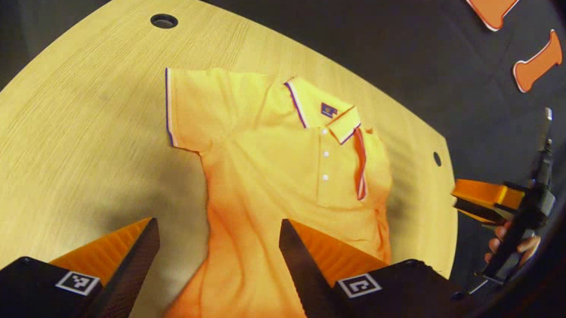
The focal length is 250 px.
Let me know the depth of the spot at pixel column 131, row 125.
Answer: Roughly 261 millimeters.
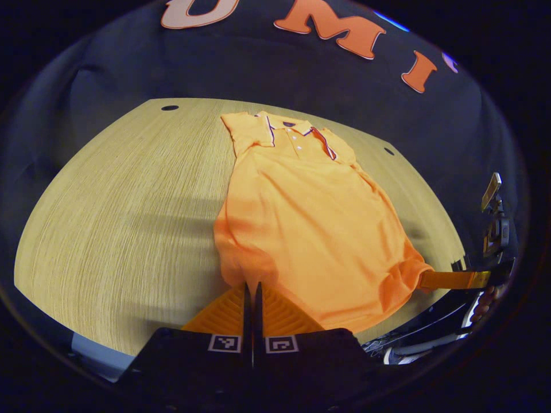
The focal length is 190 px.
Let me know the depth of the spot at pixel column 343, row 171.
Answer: Roughly 360 millimeters.
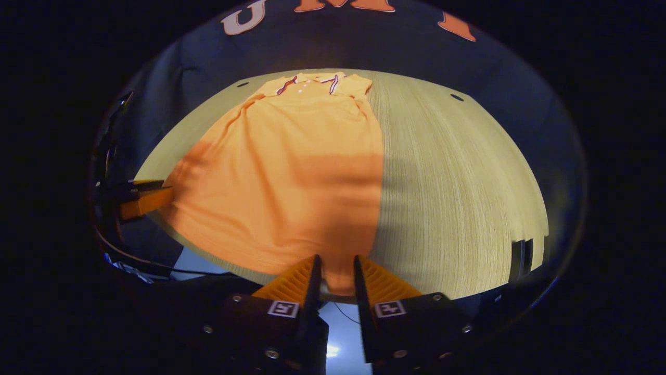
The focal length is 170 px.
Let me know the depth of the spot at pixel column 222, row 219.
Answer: Roughly 158 millimeters.
